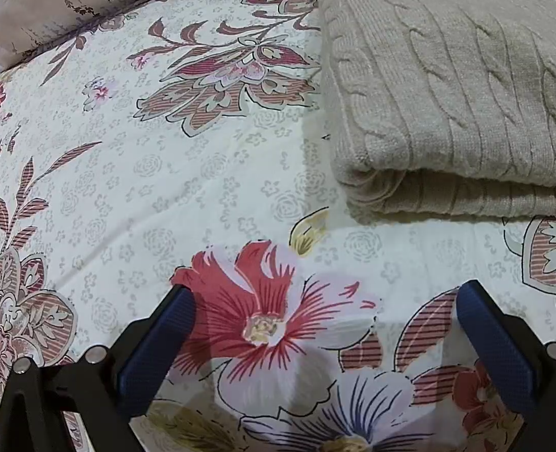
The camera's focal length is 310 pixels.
how far is point (151, 421) from point (152, 178) in real life
A) 0.105 m
B) 0.071 m

A

the depth at point (151, 421)?
A) 0.098 m
B) 0.153 m
C) 0.040 m
D) 0.063 m

A

Point (152, 178) is it farther from camera than point (374, 318)?
A) Yes
B) No

A

How far away does point (106, 231) sit from the point where this was shot?
A) 0.130 m
B) 1.012 m
C) 0.258 m
D) 0.511 m

A

depth from camera for point (276, 168)
A) 0.931 m
B) 0.489 m
C) 0.135 m
D) 0.257 m

C

